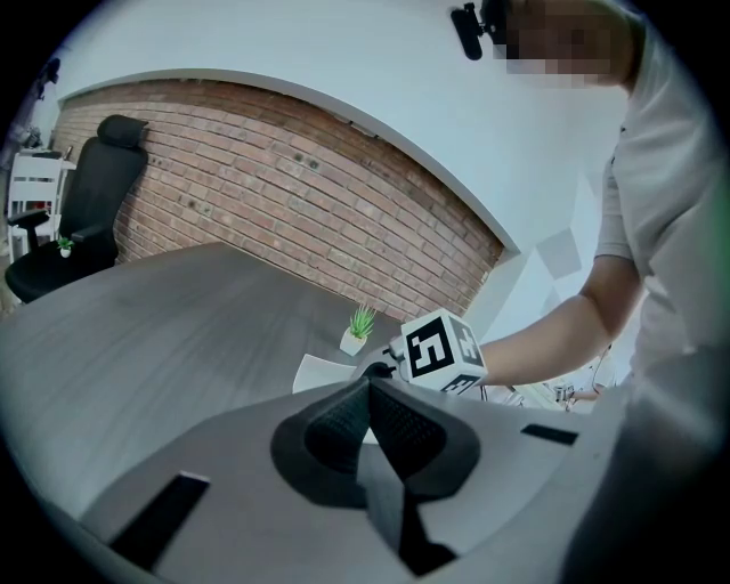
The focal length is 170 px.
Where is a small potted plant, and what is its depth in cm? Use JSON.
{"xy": [361, 321], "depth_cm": 39.8}
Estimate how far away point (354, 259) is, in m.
0.731
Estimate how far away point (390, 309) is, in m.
0.842
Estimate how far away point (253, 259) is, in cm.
61.7
